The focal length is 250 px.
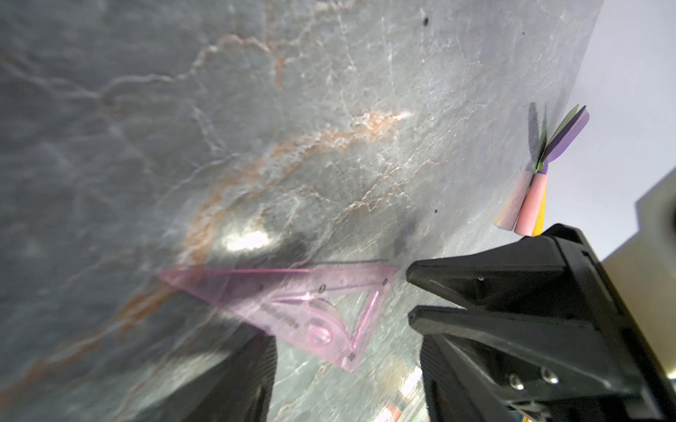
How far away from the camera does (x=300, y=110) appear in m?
0.075

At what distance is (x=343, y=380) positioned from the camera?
152 mm

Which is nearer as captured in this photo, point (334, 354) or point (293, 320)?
point (293, 320)

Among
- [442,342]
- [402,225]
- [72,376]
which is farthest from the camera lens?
[402,225]

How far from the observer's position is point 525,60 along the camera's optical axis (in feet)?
0.670

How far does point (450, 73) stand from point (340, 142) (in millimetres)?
82

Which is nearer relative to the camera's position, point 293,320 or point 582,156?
point 293,320

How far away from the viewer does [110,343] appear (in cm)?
6.0

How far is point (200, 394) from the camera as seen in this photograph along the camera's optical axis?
83mm

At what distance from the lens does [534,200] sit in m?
0.401

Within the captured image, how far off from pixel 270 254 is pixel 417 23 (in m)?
0.101

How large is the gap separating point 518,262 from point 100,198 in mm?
165

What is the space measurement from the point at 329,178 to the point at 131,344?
0.231ft

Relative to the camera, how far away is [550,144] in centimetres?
37.8

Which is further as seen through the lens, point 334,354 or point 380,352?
point 380,352

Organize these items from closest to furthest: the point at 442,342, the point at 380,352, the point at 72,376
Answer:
the point at 72,376, the point at 442,342, the point at 380,352

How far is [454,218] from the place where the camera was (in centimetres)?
20.1

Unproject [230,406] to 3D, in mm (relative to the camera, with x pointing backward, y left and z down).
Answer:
(-62, 26, 45)

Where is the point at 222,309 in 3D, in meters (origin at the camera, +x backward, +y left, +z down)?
(-0.078, 0.036, 0.029)

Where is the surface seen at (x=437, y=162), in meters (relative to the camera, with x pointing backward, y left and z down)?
(-0.149, -0.060, -0.027)

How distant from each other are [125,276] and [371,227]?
0.091 m

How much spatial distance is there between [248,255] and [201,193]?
0.078 feet

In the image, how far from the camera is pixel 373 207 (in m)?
0.117
